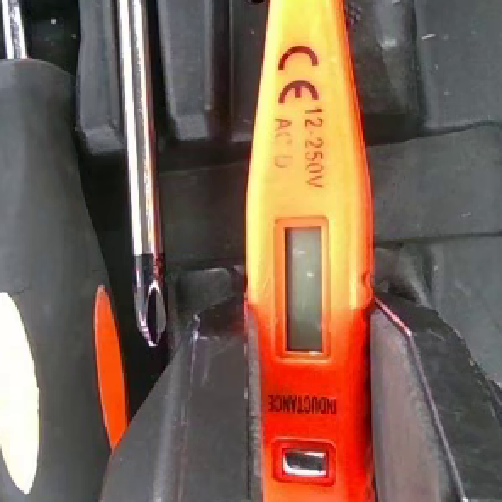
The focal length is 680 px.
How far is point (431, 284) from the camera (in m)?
0.112
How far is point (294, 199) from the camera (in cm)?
9.3
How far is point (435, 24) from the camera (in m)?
0.115
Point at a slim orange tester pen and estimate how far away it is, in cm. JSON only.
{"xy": [295, 194], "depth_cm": 9.3}
